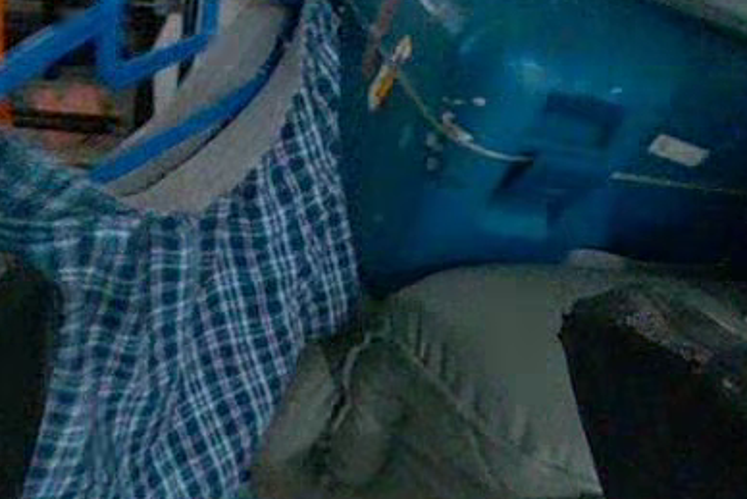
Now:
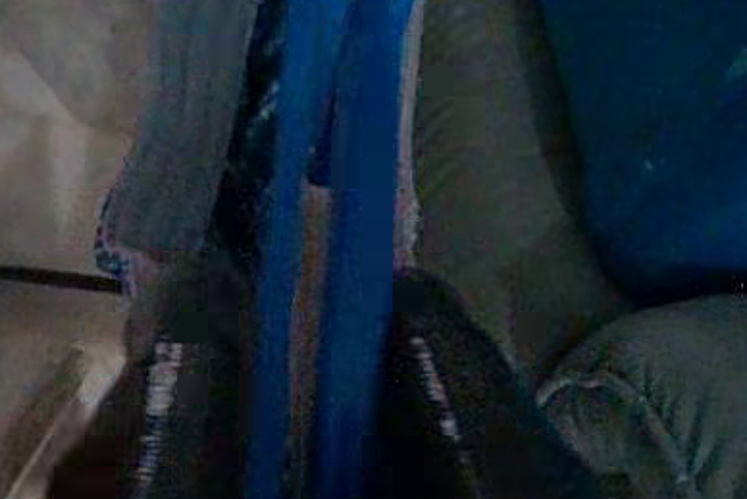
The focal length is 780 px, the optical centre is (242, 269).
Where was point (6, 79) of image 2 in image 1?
out of view
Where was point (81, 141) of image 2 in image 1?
out of view
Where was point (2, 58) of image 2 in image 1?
out of view
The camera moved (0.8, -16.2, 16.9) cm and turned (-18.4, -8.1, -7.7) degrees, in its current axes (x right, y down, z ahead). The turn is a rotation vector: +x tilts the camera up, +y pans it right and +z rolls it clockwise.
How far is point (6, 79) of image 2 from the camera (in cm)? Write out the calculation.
Match in image 1: out of view, so can't triangulate
Depth by eye ≈ 101.4 cm
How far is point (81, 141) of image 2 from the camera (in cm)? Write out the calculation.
Match in image 1: out of view, so can't triangulate
Depth by eye ≈ 98.2 cm
